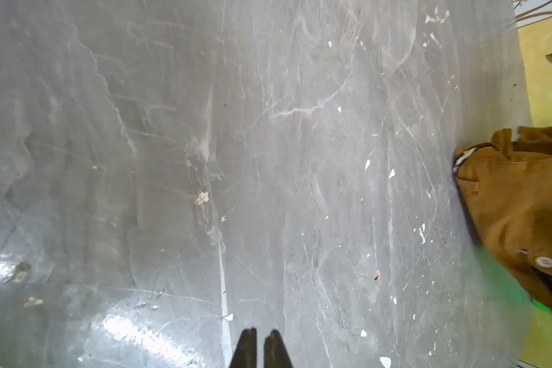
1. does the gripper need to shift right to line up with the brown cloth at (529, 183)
yes
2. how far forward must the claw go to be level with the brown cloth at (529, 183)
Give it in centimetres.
around 20.9 centimetres
